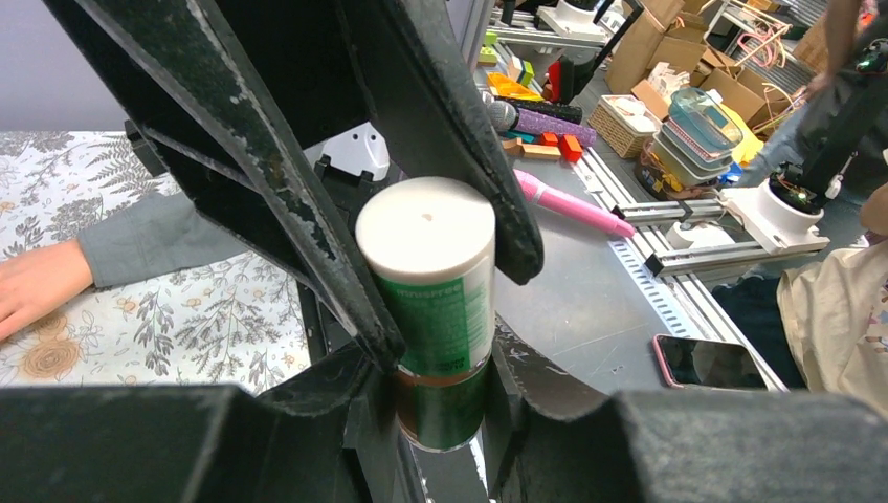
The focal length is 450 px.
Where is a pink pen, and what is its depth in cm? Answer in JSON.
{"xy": [540, 194], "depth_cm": 71.9}
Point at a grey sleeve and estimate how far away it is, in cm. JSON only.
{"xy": [155, 240], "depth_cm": 50.9}
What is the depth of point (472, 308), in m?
0.080
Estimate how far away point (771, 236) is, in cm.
78.3
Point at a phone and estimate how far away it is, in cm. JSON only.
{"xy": [701, 364], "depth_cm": 60.0}
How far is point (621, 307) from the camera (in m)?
0.645
